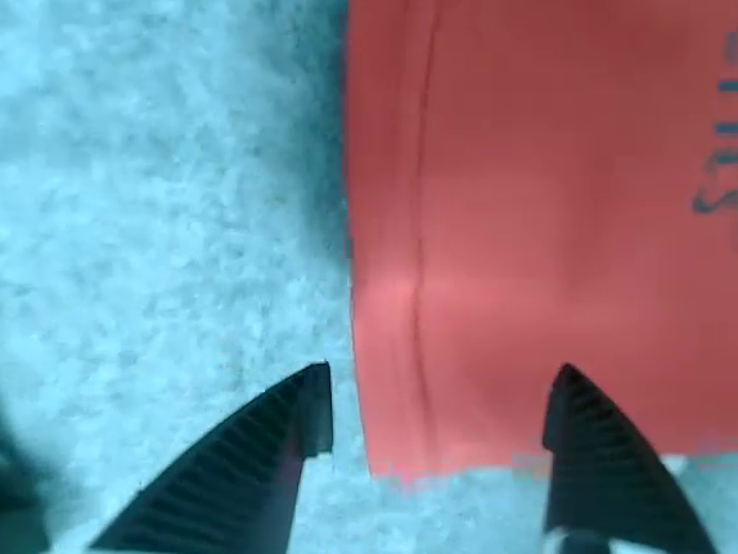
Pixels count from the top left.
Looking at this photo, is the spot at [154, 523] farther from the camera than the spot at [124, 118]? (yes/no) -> no
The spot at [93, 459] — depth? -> 175 millimeters
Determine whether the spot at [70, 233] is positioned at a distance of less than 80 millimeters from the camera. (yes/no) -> no
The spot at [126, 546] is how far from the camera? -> 80 millimeters
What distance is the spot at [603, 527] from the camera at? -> 83 millimeters
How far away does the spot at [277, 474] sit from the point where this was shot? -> 98 millimeters
